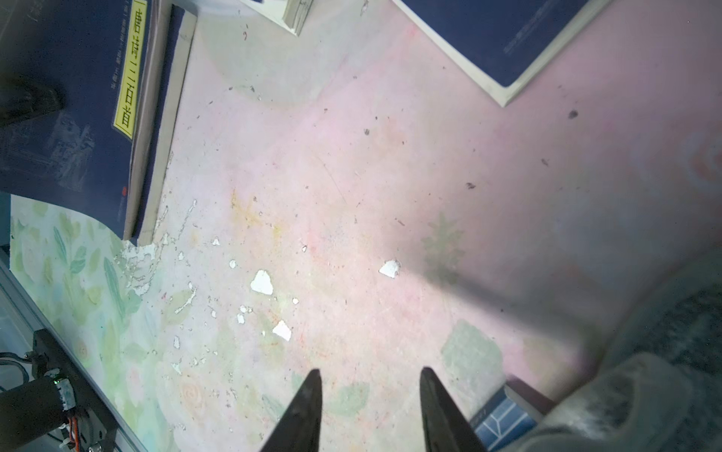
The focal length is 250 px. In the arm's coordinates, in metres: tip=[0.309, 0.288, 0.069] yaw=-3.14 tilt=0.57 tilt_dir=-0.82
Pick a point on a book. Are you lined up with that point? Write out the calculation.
Book: at (502, 38)
Where the gripper would land: (400, 319)
Offset right in the image ≈ 0.045 m
Offset up in the image ≈ 0.123 m
Image right, in the arm's axes = (cos(yaw), sin(yaw)) = (cos(-3.14), sin(-3.14)) = (-1.000, -0.002)
Image up, in the arm's axes = (-sin(yaw), cos(yaw)) = (0.002, -1.000)
Move = offset right * image right + offset up * image up = 0.045 * (-1.000, -0.002) + 0.123 * (0.002, -1.000) = (-0.045, -0.123) m
Target = tip + move = (0.309, 0.288) + (-0.045, -0.123) = (0.264, 0.165) m
Distance to move = sqrt((-0.045)^2 + (-0.123)^2) = 0.131 m
Lined up (within 0.02 m)? 0.131 >= 0.02, so no
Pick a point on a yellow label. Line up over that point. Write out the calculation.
Yellow label: at (124, 123)
Where the gripper would land: (400, 319)
Offset right in the image ≈ -0.219 m
Offset up in the image ≈ 0.121 m
Image right, in the arm's axes = (cos(yaw), sin(yaw)) = (cos(-3.14), sin(-3.14)) = (-1.000, -0.002)
Image up, in the arm's axes = (-sin(yaw), cos(yaw)) = (0.002, -1.000)
Move = offset right * image right + offset up * image up = -0.219 * (-1.000, -0.002) + 0.121 * (0.002, -1.000) = (0.219, -0.121) m
Target = tip + move = (0.309, 0.288) + (0.219, -0.121) = (0.528, 0.167) m
Distance to move = sqrt(0.219^2 + (-0.121)^2) = 0.250 m
Lined up to begin with (within 0.02 m)? 0.250 >= 0.02, so no
